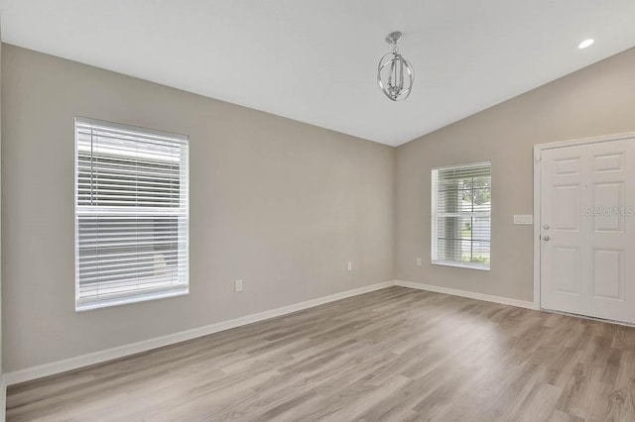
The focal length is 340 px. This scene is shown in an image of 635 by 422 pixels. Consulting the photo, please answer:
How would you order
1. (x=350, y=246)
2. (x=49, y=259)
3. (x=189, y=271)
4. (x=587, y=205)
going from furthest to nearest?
(x=350, y=246) > (x=587, y=205) > (x=189, y=271) > (x=49, y=259)

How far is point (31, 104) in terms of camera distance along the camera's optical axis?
247 cm

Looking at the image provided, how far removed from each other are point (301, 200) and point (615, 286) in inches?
145

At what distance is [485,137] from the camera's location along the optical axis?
15.5ft

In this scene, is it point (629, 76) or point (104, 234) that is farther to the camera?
point (629, 76)

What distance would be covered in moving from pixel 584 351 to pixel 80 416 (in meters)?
3.86

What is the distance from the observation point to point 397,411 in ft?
6.75

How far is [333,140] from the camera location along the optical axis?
4750 mm

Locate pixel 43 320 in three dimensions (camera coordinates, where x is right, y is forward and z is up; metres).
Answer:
(-2.02, 2.50, -0.81)

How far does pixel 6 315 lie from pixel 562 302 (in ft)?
17.8

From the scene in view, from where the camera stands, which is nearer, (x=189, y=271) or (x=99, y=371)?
(x=99, y=371)

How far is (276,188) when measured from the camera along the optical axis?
400cm

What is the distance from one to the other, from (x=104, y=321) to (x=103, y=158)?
1343mm

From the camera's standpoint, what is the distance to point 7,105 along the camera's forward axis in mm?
2375

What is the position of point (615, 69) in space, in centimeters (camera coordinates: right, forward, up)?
(332, 378, 157)

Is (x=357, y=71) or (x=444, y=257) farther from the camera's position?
(x=444, y=257)

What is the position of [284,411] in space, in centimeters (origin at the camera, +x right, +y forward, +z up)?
(-20, 206, -122)

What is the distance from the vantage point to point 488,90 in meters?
4.14

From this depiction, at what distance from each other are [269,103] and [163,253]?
1.90m

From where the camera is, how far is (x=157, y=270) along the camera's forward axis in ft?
10.2

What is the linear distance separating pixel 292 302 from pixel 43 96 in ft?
10.2

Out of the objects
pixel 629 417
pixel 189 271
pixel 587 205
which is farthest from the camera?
pixel 587 205

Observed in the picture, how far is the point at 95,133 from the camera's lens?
9.09 feet
